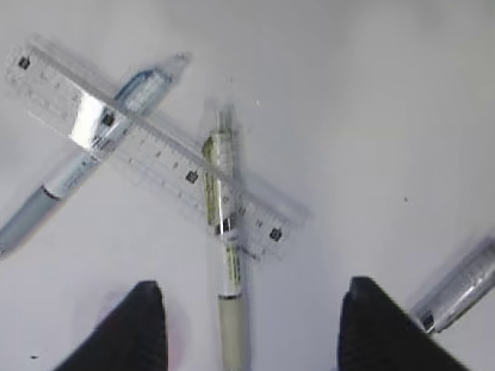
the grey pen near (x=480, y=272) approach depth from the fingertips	13.2 cm
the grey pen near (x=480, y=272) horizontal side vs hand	Right
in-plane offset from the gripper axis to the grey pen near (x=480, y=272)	Right by 11.2 cm, then down by 8.5 cm
